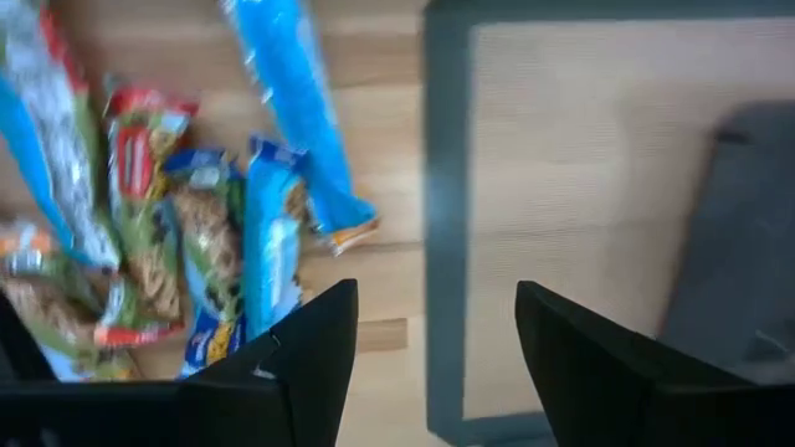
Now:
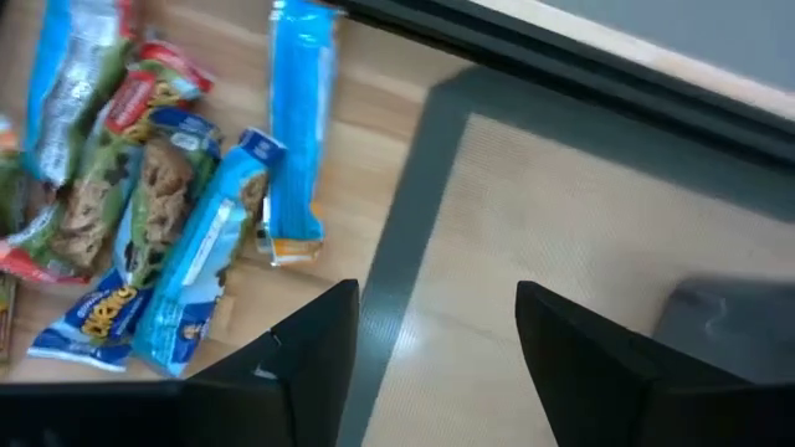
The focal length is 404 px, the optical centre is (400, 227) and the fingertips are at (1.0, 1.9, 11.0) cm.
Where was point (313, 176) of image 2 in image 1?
[344, 162]
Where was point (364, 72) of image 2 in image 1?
[347, 21]
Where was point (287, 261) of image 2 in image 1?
[348, 245]
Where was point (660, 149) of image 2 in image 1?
out of view
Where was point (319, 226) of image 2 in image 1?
[370, 207]
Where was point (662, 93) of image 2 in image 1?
out of view
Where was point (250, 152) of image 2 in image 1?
[271, 163]
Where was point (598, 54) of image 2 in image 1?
out of view
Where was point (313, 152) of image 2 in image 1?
[335, 139]
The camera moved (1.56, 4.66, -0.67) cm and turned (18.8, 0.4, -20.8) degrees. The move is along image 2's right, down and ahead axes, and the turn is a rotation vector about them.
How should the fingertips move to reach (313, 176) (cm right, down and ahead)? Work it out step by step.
Match in image 1: (344, 162)
Lens distortion: small
With the camera's turn undone = (344, 162) rotated by (-18.8, -0.4, 20.8) degrees = (344, 277)
Disparity in y = 277 − 176 = 101 px
Pixels from centre = 277 − 227 = 50 px
Depth = (focal length × move down − pixels from centre × move ahead) ÷ disparity = (404 × 4.66 − 50 × (-0.67)) ÷ 101 = (1882.64 − (-33.5)) ÷ 101 = 1916.14 ÷ 101 = 19.0 cm
Right of the camera = (x − centre x) × depth ÷ focal length = (313 − 400) × 19.0 ÷ 404 = -4.1 cm
Down from the camera = (y − centre y) × depth ÷ focal length = (176 − 227) × 19.0 ÷ 404 = -2.4 cm
From the fingertips = (right, down, depth) − fingertips = (-4.1, -2.4, 19.0) − (1.0, 1.9, 11.0) = (-5.1, -4.3, 8.0) cm
Would the fingertips close on that exact spot? no
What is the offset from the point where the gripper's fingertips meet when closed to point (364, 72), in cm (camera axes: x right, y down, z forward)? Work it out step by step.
Match in image 1: (347, 21)
Lens distortion: small
With the camera's turn undone = (347, 21) rotated by (-18.8, -0.4, 20.8) degrees = (396, 161)
Disparity in y = 161 − 72 = 89 px
Pixels from centre = 161 − 227 = -66 px
Depth = (focal length × move down − pixels from centre × move ahead) ÷ disparity = (404 × 4.66 − (-66) × (-0.67)) ÷ 89 = (1882.64 − 44.22) ÷ 89 = 1838.42 ÷ 89 = 20.7 cm
Right of the camera = (x − centre x) × depth ÷ focal length = (364 − 400) × 20.7 ÷ 404 = -1.8 cm
Down from the camera = (y − centre y) × depth ÷ focal length = (72 − 227) × 20.7 ÷ 404 = -7.9 cm
From the fingertips = (right, down, depth) − fingertips = (-1.8, -7.9, 20.7) − (1.0, 1.9, 11.0) = (-2.8, -9.8, 9.7) cm
Would the fingertips close on that exact spot? no
